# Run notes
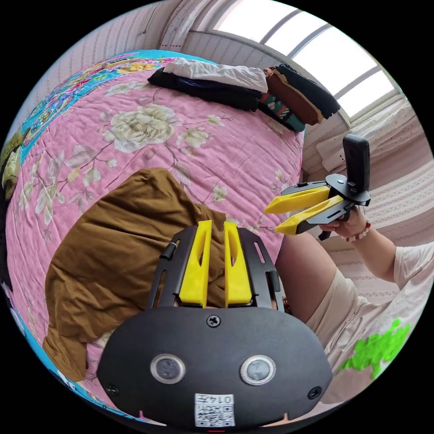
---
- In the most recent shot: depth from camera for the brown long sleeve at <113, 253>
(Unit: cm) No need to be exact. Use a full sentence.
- Looking through the camera, the brown long sleeve at <113, 253> is about 12 cm away.
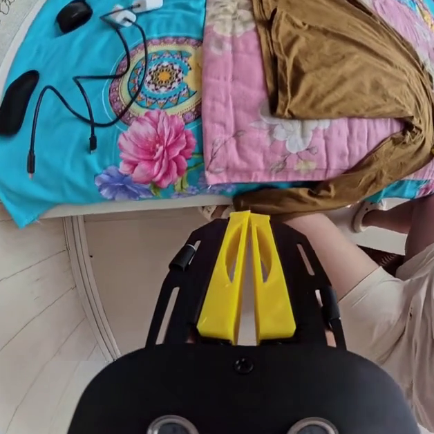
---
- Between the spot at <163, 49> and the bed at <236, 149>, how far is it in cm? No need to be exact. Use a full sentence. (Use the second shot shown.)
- Between the bed at <236, 149> and the spot at <163, 49>, the distance is 22 cm.
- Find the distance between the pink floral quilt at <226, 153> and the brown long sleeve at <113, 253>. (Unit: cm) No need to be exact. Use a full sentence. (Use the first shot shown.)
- The 3D distance between the pink floral quilt at <226, 153> and the brown long sleeve at <113, 253> comes to 27 cm.
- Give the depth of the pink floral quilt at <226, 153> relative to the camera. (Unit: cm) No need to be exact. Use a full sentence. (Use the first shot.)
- Measured from the camera, the pink floral quilt at <226, 153> is 25 cm away.
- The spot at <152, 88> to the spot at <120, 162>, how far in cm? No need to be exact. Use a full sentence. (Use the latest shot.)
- The direct distance between the spot at <152, 88> and the spot at <120, 162> works out to 12 cm.
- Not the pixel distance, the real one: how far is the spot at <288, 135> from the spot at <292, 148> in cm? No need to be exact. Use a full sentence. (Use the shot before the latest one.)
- A straight line from the spot at <288, 135> to the spot at <292, 148> would be 8 cm long.
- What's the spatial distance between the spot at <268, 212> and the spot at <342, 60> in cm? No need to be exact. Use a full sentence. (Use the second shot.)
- The vector from the spot at <268, 212> to the spot at <342, 60> has a length of 34 cm.
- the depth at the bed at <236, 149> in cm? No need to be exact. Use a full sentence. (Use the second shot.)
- The distance between the camera and the bed at <236, 149> comes out to 28 cm.
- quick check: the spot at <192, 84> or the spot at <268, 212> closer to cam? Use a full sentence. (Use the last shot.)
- Between the spot at <268, 212> and the spot at <192, 84>, the nearer to the camera turns out to be the spot at <192, 84>.
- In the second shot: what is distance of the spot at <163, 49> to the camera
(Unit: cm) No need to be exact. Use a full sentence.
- The camera sees the spot at <163, 49> at a depth of 25 cm.
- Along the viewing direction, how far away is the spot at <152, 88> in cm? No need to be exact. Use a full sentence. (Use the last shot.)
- Looking through the camera, the spot at <152, 88> is about 25 cm away.
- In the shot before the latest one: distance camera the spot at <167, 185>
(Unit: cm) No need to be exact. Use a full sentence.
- The spot at <167, 185> appears at a camera distance of 18 cm.
